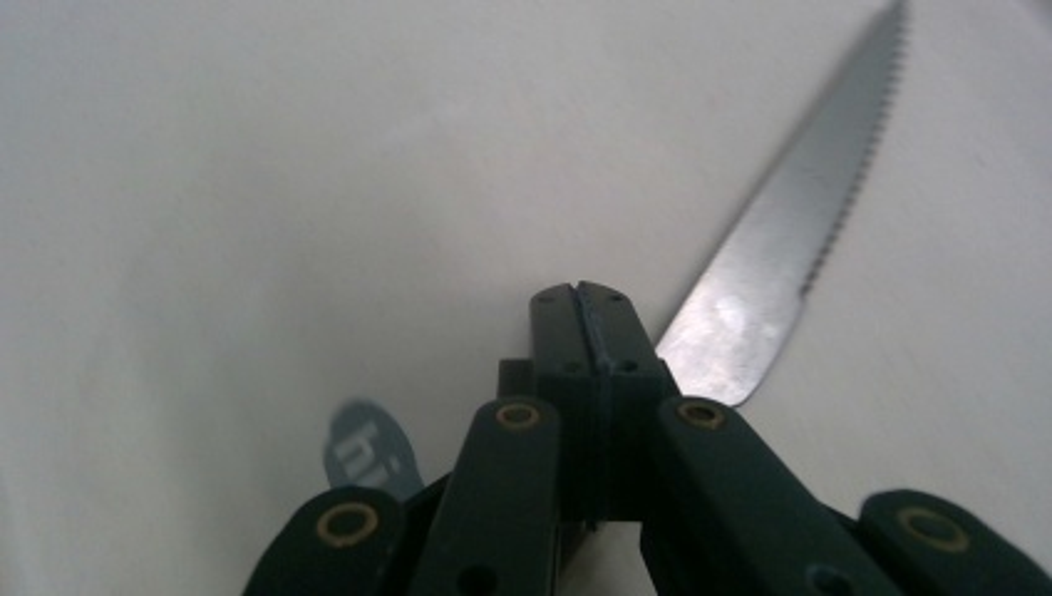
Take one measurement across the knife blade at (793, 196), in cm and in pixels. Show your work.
Physical size ~ 1.8 cm
Endpoints: (767, 179), (842, 227)
Size in pixels = sqrt((842 - 767)**2 + (227 - 179)**2) = 89 px
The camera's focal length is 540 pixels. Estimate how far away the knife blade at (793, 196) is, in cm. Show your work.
Depth = focal length * physical size / size in pixels = 540 * 1.8 / 89 = 10.9 cm
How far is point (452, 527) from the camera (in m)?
0.05
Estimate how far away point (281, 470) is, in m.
0.11
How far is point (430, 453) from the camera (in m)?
0.11
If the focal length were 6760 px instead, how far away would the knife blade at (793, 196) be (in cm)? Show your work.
Depth = focal length * physical size / size in pixels = 6760 * 1.8 / 89 = 136.7 cm
